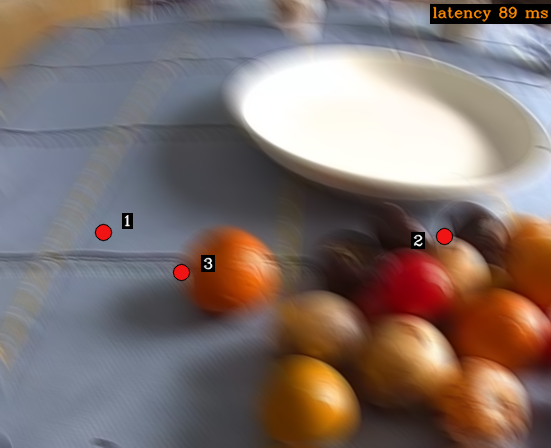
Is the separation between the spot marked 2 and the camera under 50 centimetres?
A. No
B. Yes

B.

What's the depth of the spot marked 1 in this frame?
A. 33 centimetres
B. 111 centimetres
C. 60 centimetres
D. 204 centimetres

A.

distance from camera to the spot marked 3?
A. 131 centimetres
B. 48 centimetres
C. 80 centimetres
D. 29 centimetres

D.

